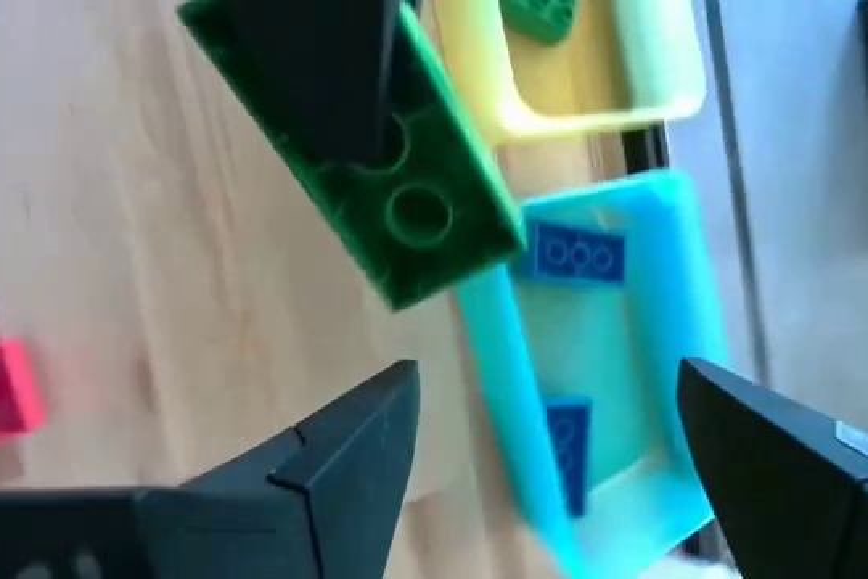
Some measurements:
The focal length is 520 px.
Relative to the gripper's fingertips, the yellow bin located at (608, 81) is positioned 5.6 cm to the right, 6.5 cm up and 26.8 cm forward.
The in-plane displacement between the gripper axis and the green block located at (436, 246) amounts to 2.5 cm to the left and 2.7 cm up.
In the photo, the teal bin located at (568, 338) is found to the right of the gripper.
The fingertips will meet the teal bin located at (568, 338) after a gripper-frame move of 2.7 cm to the right, 8.4 cm down and 19.3 cm forward.
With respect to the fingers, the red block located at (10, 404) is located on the left.
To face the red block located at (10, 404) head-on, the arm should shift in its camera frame down.
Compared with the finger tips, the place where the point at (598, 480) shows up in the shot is lower.
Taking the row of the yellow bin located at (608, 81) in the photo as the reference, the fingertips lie below it.
